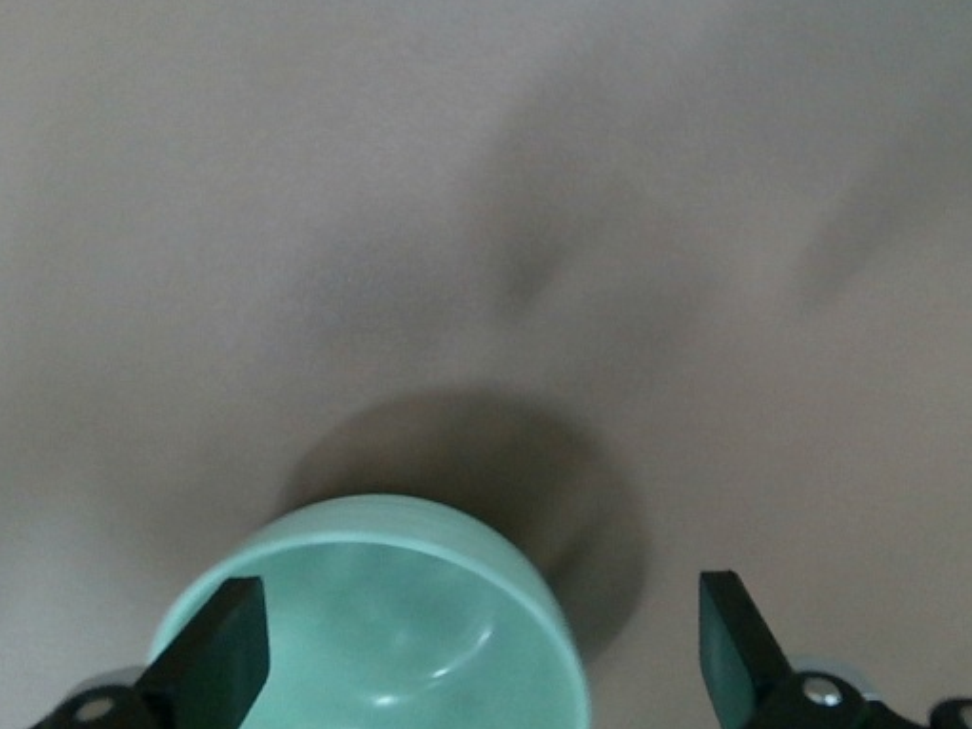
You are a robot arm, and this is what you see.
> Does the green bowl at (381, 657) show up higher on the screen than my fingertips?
no
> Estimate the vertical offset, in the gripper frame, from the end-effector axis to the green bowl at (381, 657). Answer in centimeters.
down by 6.5 cm
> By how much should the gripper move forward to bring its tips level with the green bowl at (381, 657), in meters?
approx. 0.076 m
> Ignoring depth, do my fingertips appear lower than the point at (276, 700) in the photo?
no
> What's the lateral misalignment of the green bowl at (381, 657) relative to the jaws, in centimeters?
left by 4.0 cm
